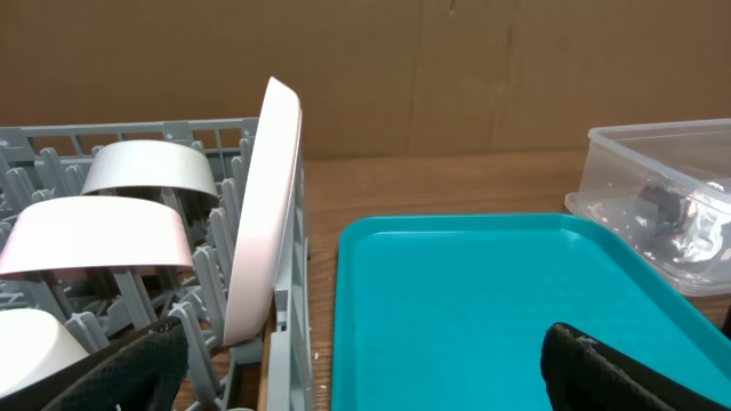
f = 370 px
Check: the spot at pixel (x=268, y=119) nearer than 10 inches to camera? Return JSON. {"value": true}
From where this photo was taken, how far away is the spot at pixel (x=464, y=373) in inches? A rough figure will do. Return JSON. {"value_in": 11}
is the spot at pixel (x=544, y=142) behind the spot at pixel (x=677, y=220) depth-wise
Return JSON. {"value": true}
Which object lies further away from the lens, the spot at pixel (x=551, y=231) or the spot at pixel (x=448, y=321)? Return JSON. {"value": "spot at pixel (x=551, y=231)"}
What is the depth value of the spot at pixel (x=110, y=276) in inches? A rough figure will do. Return JSON. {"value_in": 12}
